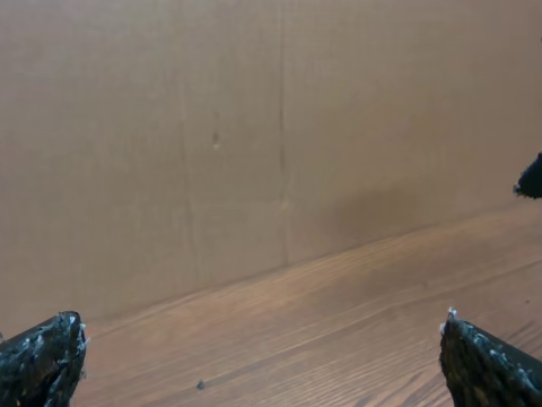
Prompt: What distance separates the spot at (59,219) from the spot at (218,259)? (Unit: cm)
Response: 22.3 centimetres.

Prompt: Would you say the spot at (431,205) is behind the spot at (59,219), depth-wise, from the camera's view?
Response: Yes.

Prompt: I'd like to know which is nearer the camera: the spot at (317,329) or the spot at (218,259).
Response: The spot at (317,329).

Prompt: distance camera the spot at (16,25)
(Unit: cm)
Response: 37.2 centimetres.

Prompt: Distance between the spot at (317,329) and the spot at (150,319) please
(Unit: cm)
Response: 23.2 centimetres.

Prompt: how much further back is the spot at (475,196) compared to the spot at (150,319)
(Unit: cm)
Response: 24.0 centimetres.

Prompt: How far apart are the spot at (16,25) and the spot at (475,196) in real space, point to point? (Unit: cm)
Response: 79.9 centimetres.

